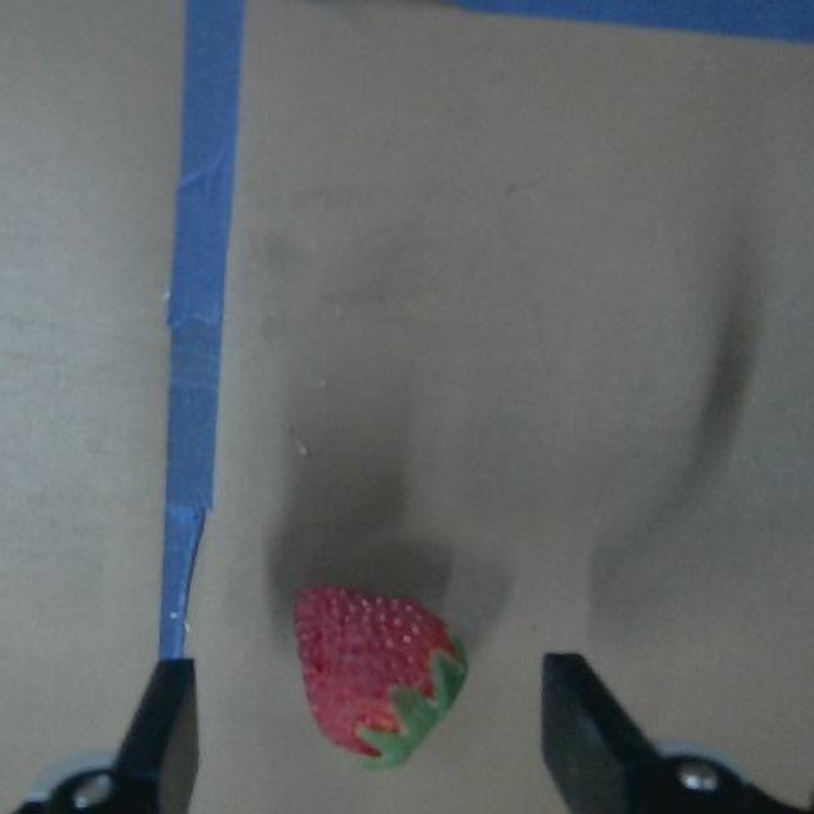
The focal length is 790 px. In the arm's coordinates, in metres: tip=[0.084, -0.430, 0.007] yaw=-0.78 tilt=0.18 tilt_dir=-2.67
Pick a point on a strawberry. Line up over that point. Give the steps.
Strawberry: at (382, 662)
Where the gripper would land: (367, 692)
Error right in the image: about 0.002 m
Error up in the image: about 0.008 m
Image right, in the arm's axes = (cos(yaw), sin(yaw)) = (cos(-0.78), sin(-0.78)) = (0.711, -0.703)
Image up, in the arm's axes = (-sin(yaw), cos(yaw)) = (0.703, 0.711)
Move = error right * image right + error up * image up = 0.002 * (0.711, -0.703) + 0.008 * (0.703, 0.711) = (0.007, 0.004) m
Goal = tip + move = (0.084, -0.430) + (0.007, 0.004) = (0.091, -0.426) m
Distance to move = sqrt(0.007^2 + 0.004^2) = 0.008 m
Lined up before moving (within 0.02 m)? 0.008 < 0.02, so yes
